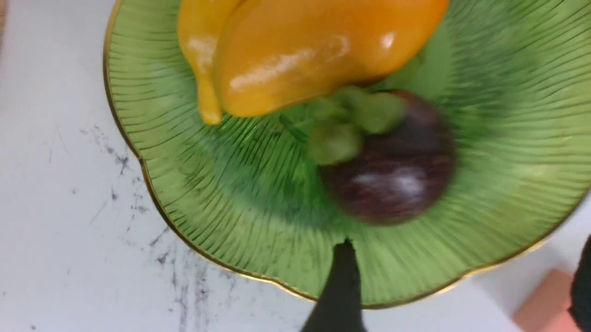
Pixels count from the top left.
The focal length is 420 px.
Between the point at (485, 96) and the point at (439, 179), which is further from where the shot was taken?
the point at (485, 96)
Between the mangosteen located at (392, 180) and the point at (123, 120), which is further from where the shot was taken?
the point at (123, 120)
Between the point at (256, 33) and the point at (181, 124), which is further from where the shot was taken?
the point at (181, 124)
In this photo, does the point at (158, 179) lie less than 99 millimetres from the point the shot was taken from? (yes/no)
no
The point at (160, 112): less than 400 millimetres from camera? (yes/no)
yes
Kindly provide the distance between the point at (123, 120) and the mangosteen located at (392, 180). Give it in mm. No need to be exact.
~143 millimetres
